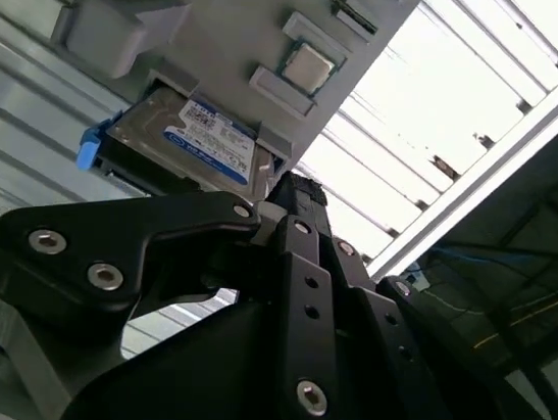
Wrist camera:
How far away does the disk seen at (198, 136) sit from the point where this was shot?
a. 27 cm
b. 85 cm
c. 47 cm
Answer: a
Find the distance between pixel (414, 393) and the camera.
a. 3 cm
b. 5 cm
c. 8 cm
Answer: c
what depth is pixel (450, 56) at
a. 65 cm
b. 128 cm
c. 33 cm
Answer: c
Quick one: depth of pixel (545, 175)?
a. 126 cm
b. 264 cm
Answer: a
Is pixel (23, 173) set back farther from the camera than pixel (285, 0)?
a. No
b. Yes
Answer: b
